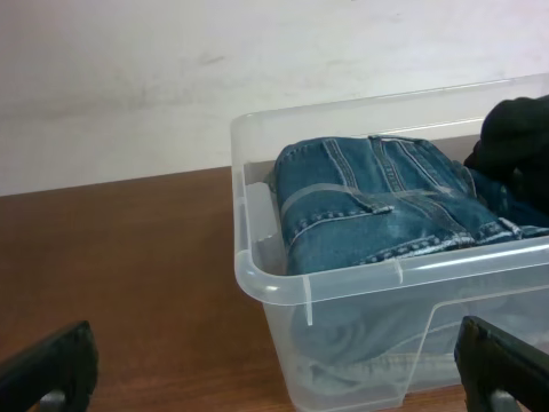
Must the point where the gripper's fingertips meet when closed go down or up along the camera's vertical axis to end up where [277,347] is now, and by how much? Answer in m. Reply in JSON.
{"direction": "down", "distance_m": 0.045}

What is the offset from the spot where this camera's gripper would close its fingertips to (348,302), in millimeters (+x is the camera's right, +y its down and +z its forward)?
(36, 13, 87)

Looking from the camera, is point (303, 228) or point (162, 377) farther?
point (162, 377)

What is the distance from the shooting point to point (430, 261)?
16.9 centimetres

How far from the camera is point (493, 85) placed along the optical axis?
39.8cm

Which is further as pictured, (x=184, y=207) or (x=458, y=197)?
(x=184, y=207)

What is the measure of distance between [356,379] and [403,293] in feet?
0.251

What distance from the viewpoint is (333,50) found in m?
0.557

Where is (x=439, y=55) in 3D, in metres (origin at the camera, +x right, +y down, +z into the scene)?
(0.255, -0.232, 0.567)

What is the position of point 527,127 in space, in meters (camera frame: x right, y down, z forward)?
(0.204, -0.063, 0.294)

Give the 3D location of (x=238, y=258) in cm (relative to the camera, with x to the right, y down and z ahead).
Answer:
(-1.9, 2.7, 19.3)

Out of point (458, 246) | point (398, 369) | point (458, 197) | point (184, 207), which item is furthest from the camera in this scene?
point (184, 207)

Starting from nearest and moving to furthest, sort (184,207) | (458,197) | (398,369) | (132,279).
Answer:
(398,369) < (458,197) < (132,279) < (184,207)

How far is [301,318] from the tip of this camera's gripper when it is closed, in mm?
90

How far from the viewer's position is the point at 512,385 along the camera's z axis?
0.073 m

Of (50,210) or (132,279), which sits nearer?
(132,279)

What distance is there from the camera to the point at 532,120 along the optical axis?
29.2 cm

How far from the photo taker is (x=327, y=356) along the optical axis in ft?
0.681

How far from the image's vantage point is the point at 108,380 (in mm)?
294

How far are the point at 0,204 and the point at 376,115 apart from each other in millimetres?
612

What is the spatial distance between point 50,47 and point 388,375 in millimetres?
605

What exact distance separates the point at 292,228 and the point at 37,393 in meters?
0.201

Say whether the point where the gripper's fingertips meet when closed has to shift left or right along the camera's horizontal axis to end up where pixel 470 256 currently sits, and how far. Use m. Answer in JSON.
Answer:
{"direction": "right", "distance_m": 0.090}

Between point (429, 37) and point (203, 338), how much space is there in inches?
20.74

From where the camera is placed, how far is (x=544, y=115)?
286mm

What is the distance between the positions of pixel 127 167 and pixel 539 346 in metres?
0.602

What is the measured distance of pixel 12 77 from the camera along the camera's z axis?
1.829 feet
